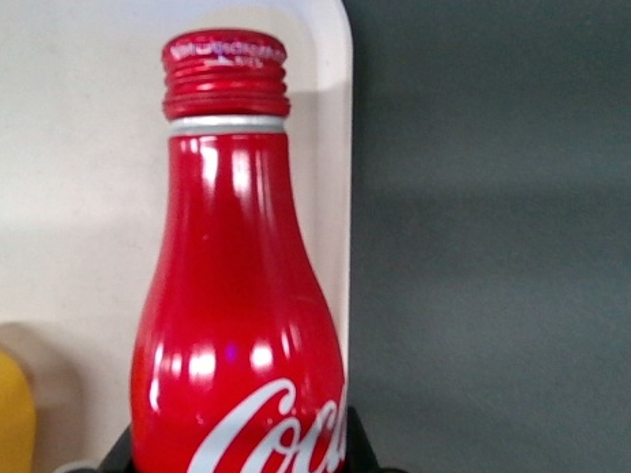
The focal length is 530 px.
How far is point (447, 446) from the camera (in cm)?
18.8
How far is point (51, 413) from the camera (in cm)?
18.1
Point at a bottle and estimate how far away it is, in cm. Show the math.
Pixel: (236, 386)
Edges: (146, 303), (325, 303)
Apparent size = 325 - 146 = 179 px
Physical size ~ 3.9 cm
Distance = focal length * physical size / apparent size = 530 * 3.9 / 179 = 11.5 cm
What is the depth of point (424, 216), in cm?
17.6
